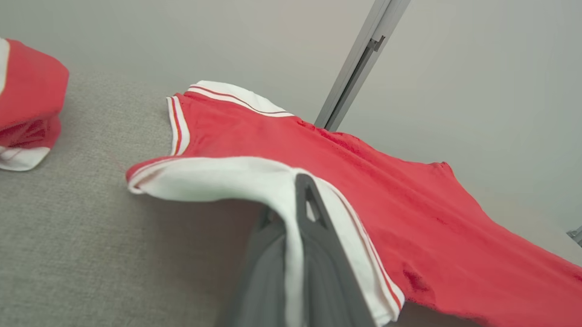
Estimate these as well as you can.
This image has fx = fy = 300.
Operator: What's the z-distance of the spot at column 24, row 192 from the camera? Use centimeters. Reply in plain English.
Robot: The range from the camera to the spot at column 24, row 192 is 17.5 cm.
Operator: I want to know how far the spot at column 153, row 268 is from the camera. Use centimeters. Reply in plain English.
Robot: The spot at column 153, row 268 is at a depth of 16.9 cm.
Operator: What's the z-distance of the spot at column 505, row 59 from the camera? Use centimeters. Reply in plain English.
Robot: The spot at column 505, row 59 sits 67.0 cm from the camera.
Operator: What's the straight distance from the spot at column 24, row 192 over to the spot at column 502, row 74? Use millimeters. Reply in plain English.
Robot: The direct distance between the spot at column 24, row 192 and the spot at column 502, row 74 works out to 881 mm.
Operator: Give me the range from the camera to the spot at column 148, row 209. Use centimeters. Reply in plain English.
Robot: The camera is separated from the spot at column 148, row 209 by 19.9 cm.
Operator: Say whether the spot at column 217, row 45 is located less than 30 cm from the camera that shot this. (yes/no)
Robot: No
